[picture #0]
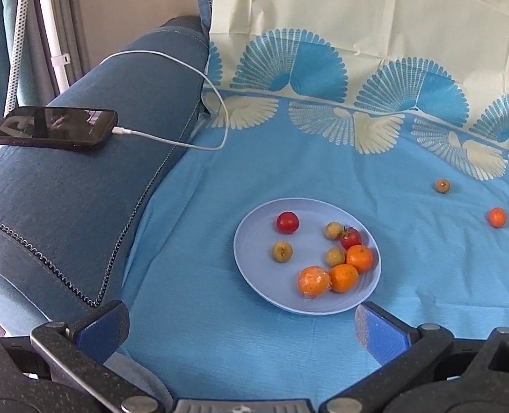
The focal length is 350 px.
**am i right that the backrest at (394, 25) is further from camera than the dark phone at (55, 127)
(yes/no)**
Yes.

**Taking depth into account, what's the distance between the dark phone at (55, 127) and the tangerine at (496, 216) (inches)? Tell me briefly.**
Best guess: 27.6 in.

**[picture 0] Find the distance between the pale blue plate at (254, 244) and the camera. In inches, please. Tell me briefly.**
18.2 in.

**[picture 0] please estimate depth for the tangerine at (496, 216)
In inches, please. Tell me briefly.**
The depth is 20.5 in.

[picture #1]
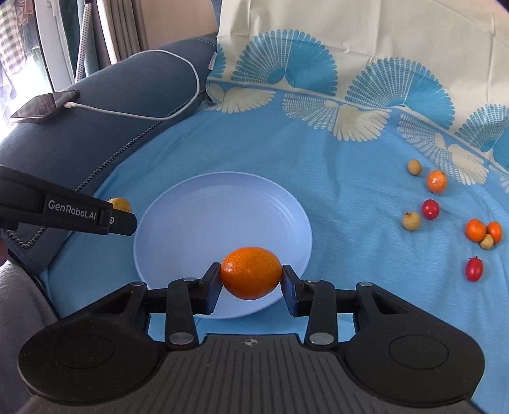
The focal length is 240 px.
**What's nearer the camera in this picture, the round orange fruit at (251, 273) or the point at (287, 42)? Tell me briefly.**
The round orange fruit at (251, 273) is nearer.

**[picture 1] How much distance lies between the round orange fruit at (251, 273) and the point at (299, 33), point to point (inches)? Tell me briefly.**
My estimate is 21.9 in.

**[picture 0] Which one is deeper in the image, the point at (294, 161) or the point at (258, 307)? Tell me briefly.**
The point at (294, 161) sits farther back.

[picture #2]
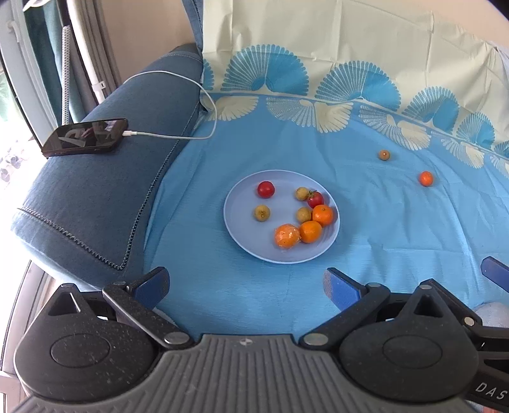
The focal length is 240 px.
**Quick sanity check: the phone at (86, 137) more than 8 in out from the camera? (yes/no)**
Yes.

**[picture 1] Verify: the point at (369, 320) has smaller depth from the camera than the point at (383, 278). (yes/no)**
Yes.

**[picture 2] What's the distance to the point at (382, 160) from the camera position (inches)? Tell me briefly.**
It's roughly 19.7 in from the lens.

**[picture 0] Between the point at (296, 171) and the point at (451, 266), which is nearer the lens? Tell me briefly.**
The point at (451, 266) is the nearer one.

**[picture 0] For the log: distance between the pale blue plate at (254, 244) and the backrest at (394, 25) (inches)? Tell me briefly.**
22.5 in

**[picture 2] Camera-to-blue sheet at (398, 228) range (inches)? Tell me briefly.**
I'd estimate 15.1 in.

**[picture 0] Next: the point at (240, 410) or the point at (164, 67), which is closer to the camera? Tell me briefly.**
The closer one is the point at (240, 410).

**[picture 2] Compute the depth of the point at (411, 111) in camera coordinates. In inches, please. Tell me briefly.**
Roughly 22.0 in from the viewpoint.

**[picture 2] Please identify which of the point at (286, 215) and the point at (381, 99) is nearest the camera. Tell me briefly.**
Should be the point at (286, 215).

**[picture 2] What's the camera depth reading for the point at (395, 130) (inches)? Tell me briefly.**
22.5 in.

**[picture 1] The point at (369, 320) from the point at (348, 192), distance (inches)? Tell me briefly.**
Looks like 11.3 in.

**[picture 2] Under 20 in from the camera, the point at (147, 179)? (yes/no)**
Yes.

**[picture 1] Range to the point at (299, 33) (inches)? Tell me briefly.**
It's about 16.9 in away.

